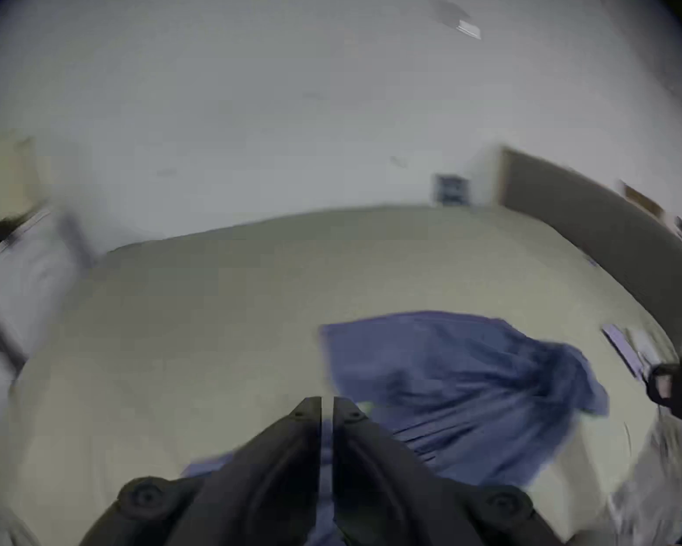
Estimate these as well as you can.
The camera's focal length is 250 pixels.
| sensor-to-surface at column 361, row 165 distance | 99.8 centimeters |
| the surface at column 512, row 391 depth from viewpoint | 30.3 centimeters |
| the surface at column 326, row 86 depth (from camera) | 79.4 centimeters |
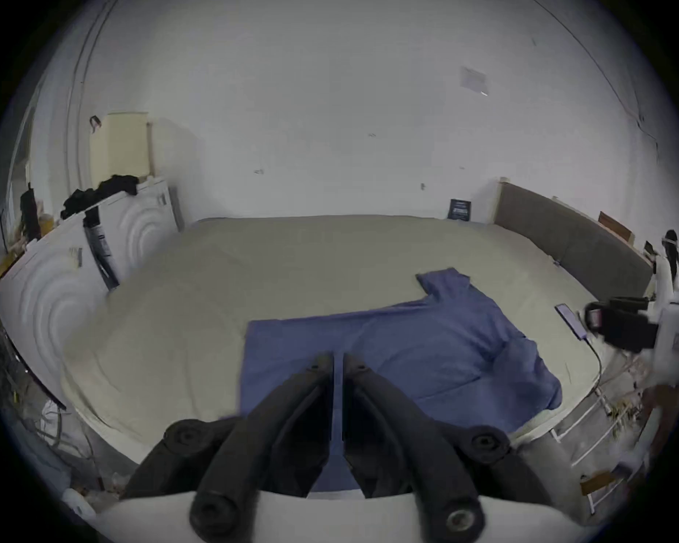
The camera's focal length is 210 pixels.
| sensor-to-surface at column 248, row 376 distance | 32.1 centimeters |
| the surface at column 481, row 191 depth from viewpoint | 113.5 centimeters |
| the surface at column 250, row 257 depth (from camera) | 68.3 centimeters |
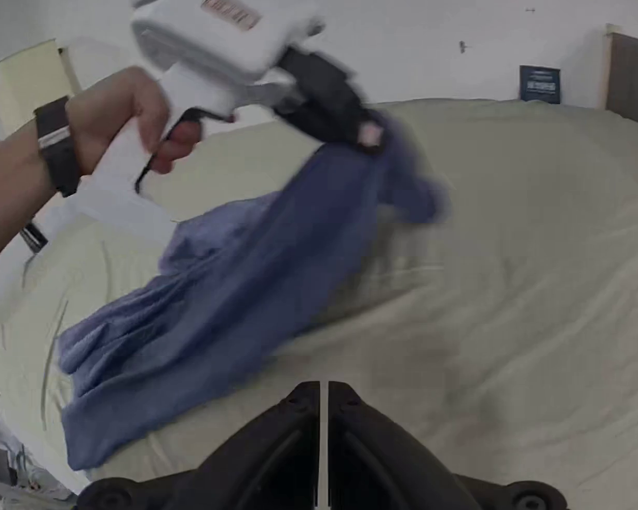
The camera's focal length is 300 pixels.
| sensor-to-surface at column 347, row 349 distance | 28.1 centimeters |
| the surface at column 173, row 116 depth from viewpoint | 16.5 centimeters |
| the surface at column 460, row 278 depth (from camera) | 31.1 centimeters |
